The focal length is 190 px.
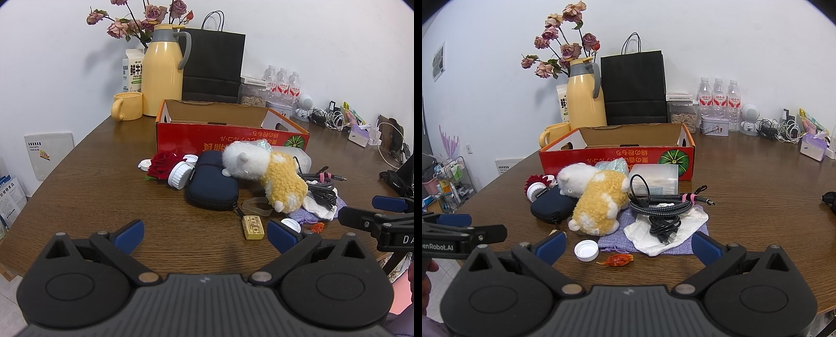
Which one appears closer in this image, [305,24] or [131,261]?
[131,261]

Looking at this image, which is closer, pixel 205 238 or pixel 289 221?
pixel 205 238

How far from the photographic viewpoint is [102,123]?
520 millimetres

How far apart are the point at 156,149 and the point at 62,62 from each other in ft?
2.677

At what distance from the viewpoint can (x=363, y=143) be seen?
2.129 feet

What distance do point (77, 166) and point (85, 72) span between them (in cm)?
67.9

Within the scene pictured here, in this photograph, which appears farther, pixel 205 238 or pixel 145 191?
pixel 145 191

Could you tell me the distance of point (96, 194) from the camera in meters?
0.258

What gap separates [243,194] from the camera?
0.294 m

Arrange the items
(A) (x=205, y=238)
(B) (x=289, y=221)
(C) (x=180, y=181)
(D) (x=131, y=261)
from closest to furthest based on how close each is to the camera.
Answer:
(D) (x=131, y=261), (A) (x=205, y=238), (B) (x=289, y=221), (C) (x=180, y=181)

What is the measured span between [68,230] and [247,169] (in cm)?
25.6

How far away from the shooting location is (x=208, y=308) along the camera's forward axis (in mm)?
45

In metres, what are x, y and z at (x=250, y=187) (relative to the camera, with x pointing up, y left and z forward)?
(-0.023, -0.073, 0.310)

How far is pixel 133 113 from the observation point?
0.553m

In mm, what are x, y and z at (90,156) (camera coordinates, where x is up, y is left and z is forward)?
(35, 239, 351)

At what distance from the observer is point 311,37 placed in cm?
66.5

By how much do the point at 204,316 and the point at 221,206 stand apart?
0.679 ft

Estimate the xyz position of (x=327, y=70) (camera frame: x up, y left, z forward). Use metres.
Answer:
(0.532, -0.636, 0.755)

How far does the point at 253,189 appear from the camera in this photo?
1.002 ft

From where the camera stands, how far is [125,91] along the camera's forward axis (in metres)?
0.639

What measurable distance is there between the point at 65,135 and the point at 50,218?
34.67 inches

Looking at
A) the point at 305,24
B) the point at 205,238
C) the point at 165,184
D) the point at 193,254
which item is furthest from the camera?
the point at 305,24

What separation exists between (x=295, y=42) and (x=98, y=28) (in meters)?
0.922
